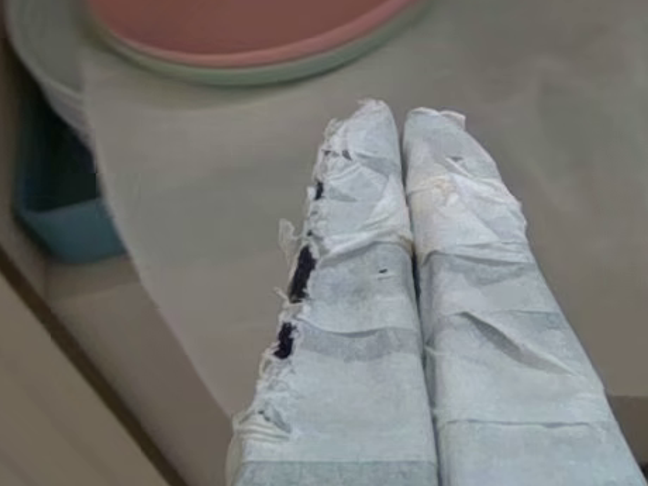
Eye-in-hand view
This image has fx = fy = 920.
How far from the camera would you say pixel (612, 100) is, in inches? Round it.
It's 17 inches away.
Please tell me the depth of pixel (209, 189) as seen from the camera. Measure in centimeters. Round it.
It's 42 centimeters away.
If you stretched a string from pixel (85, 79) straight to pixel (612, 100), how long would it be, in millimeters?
That's roughly 247 millimeters.
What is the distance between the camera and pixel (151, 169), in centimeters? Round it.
Somewhere near 41 centimeters.
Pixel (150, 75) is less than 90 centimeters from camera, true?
yes
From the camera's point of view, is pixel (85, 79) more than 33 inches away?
no
